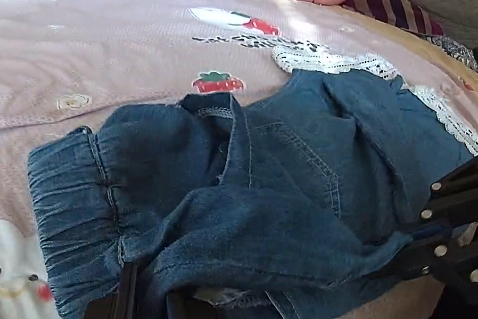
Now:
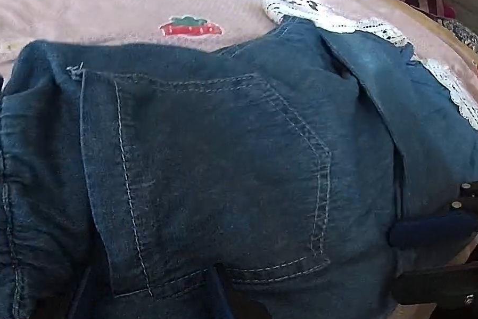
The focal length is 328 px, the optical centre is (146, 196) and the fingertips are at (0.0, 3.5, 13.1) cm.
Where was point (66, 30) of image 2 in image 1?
[114, 88]
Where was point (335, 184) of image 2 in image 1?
[344, 198]
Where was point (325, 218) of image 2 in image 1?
[338, 224]
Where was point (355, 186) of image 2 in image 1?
[358, 200]
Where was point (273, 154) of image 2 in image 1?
[297, 181]
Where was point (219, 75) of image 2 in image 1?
[254, 124]
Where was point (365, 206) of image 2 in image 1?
[368, 215]
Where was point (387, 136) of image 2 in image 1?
[381, 162]
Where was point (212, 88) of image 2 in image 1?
[251, 134]
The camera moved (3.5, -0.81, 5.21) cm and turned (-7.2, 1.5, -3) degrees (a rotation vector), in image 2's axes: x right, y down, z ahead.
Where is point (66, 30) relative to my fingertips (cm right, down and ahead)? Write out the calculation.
In image 1: (114, 88)
Lens distortion: too large to triangulate
Estimated depth ≈ 25.0 cm
Right of the camera ≈ -6.9 cm
Down from the camera ≈ -14.2 cm
From the fingertips = (right, down, depth) - fingertips = (-6.9, -14.2, 25.0) - (0.0, 3.5, 13.1) = (-6.9, -17.7, 11.9) cm
Would the fingertips close on that exact spot? no
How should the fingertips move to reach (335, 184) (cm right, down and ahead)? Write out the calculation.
In image 1: (344, 198)
Lens distortion: too large to triangulate
Estimated depth ≈ 13.0 cm
Right of the camera ≈ 8.5 cm
Down from the camera ≈ -0.5 cm
From the fingertips = (right, down, depth) - fingertips = (8.5, -0.5, 13.0) - (0.0, 3.5, 13.1) = (8.5, -4.0, -0.1) cm
Would the fingertips close on that exact spot? no
